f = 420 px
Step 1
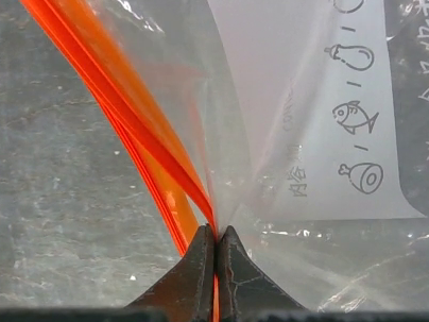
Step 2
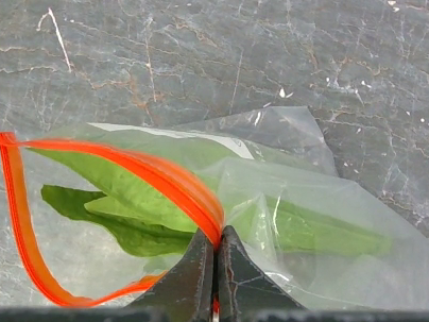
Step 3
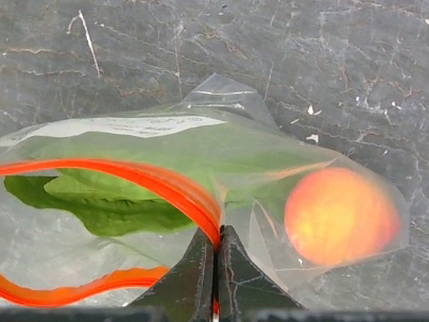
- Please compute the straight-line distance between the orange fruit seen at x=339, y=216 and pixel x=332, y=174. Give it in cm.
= 3.7
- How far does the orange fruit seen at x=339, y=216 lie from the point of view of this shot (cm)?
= 35.9
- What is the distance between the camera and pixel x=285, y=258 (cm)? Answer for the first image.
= 25.1
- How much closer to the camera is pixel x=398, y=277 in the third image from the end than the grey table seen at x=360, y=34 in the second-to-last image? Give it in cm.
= 15.3
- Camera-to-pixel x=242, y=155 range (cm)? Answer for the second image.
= 37.0
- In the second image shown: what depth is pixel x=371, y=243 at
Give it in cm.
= 34.6
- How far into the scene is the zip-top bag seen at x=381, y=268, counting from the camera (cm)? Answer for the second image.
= 34.4
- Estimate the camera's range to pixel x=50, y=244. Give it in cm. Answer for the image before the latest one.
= 38.0
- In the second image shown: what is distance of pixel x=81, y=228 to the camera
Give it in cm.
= 37.9
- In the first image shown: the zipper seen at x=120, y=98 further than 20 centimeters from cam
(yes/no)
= No
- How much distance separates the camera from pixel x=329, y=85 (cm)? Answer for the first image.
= 21.9
